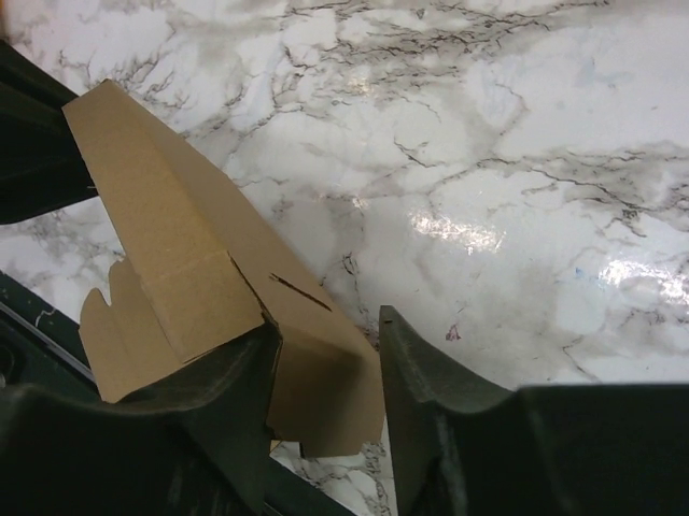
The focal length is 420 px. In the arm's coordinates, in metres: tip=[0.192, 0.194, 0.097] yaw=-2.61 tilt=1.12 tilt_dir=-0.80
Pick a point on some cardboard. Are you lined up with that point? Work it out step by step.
Cardboard: at (207, 271)
Going straight down, the gripper lands at: (330, 316)
Offset right in the picture ≈ -0.012 m
Offset up in the picture ≈ 0.009 m
Picture right, in the arm's axes = (cos(yaw), sin(yaw)) = (cos(-2.61), sin(-2.61)) = (-0.862, -0.507)
Picture up, in the arm's axes = (-sin(yaw), cos(yaw)) = (0.507, -0.862)
Move = offset right * picture right + offset up * picture up = -0.012 * (-0.862, -0.507) + 0.009 * (0.507, -0.862) = (0.015, -0.002) m
Target = tip + move = (0.192, 0.194) + (0.015, -0.002) = (0.207, 0.192) m
Length of the move = sqrt(0.015^2 + (-0.002)^2) = 0.015 m
Lined up (within 0.02 m)? 0.015 < 0.02, so yes
